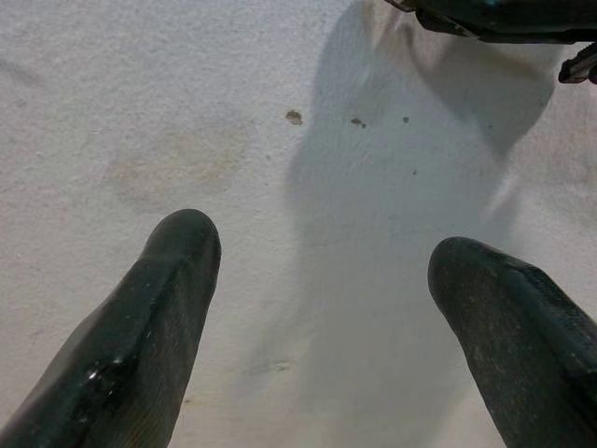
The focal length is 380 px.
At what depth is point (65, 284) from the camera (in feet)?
0.708

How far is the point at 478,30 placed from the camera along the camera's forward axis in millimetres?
152

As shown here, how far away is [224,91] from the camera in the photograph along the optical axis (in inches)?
6.99

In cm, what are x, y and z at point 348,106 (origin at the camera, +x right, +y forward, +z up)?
(2.4, 19.2, 6.1)

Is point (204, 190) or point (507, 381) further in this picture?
point (204, 190)

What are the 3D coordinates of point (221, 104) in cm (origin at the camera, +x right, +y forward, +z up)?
(-3.9, 18.1, 5.9)

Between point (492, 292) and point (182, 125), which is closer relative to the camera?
point (492, 292)

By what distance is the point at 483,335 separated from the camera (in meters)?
0.081

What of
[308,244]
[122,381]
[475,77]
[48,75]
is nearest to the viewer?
[122,381]

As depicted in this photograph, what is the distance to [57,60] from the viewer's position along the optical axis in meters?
0.159

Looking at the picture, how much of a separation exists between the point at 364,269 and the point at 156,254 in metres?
0.187

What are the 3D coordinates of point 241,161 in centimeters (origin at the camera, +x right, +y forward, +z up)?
(-3.3, 19.7, 3.4)

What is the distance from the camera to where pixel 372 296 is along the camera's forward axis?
261mm

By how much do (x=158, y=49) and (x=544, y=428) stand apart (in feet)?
0.603

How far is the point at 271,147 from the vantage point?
19.7 centimetres

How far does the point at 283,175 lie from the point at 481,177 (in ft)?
0.398

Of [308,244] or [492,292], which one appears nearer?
[492,292]

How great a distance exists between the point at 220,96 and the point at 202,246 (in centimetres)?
11.4

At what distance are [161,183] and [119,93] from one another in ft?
0.155

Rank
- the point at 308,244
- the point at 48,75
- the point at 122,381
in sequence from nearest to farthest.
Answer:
the point at 122,381 → the point at 48,75 → the point at 308,244

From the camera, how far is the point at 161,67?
0.550ft

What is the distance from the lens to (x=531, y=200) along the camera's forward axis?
24.1 centimetres

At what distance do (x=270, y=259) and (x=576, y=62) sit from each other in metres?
0.187
